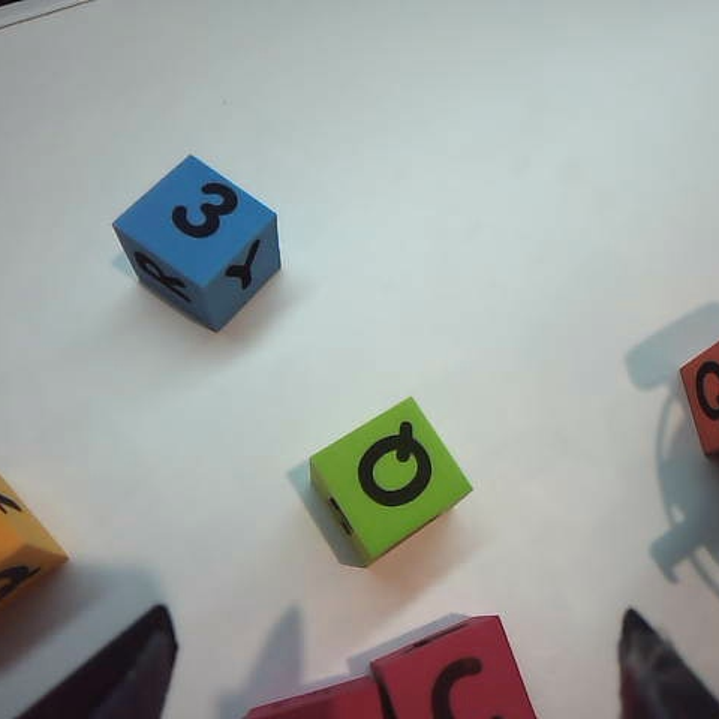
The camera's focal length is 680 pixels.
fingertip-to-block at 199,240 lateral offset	110 mm left
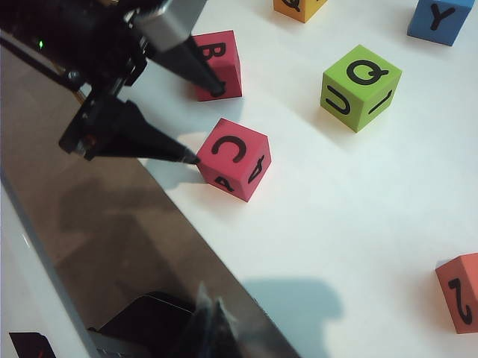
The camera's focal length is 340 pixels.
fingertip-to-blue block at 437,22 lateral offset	210 mm right
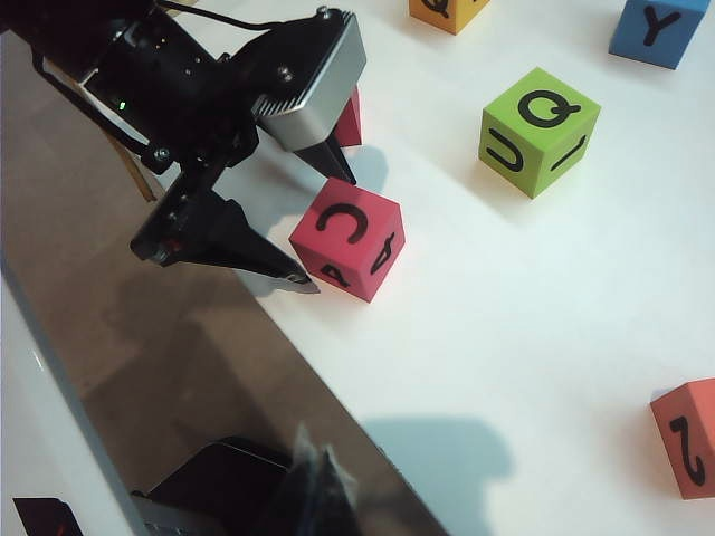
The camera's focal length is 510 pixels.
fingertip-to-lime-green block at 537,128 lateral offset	111 mm right
